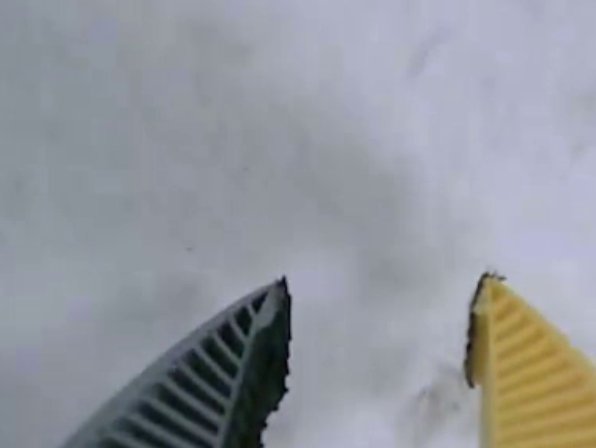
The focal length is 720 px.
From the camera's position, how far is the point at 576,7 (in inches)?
5.03

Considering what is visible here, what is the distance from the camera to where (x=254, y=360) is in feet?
0.36

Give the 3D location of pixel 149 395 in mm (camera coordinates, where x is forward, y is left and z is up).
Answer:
(101, 21, -24)

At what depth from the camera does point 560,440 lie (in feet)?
0.30

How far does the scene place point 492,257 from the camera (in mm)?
141

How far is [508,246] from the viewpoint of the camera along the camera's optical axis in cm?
14.0

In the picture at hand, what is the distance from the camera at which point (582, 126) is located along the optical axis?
133 millimetres

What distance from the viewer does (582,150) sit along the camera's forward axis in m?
0.13

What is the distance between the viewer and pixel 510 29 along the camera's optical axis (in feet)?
0.42

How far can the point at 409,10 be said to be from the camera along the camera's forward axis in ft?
0.43
